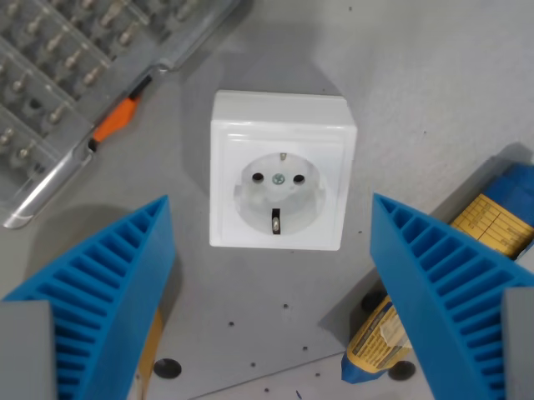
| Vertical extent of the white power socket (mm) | 50 |
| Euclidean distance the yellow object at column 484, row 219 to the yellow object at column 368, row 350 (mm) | 96 |
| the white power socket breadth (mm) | 60 |
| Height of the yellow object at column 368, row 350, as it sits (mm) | 33 |
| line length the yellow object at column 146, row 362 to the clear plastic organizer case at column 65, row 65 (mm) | 156 |
